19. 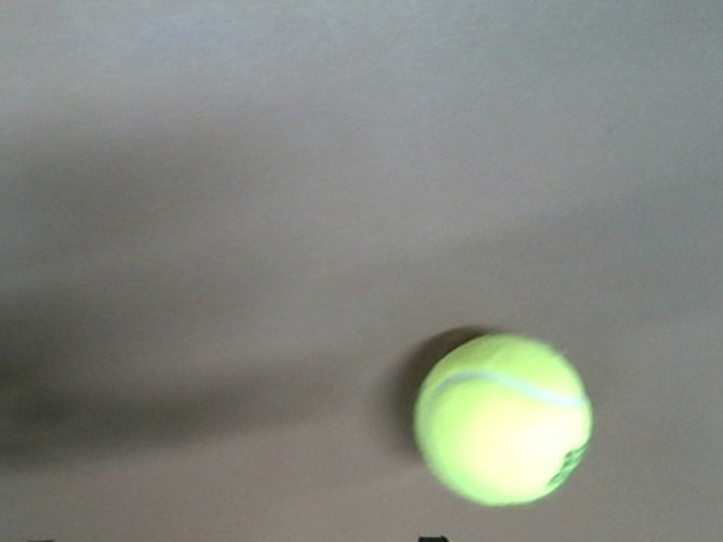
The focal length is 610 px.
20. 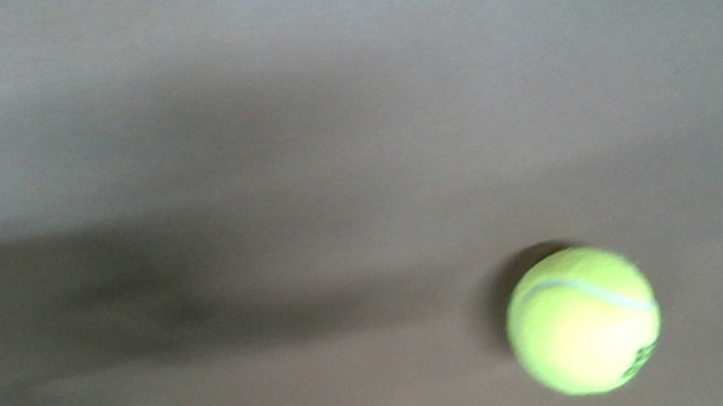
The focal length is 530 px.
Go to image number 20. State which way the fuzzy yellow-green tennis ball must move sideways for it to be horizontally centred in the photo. left
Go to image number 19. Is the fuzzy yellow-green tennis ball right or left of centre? right
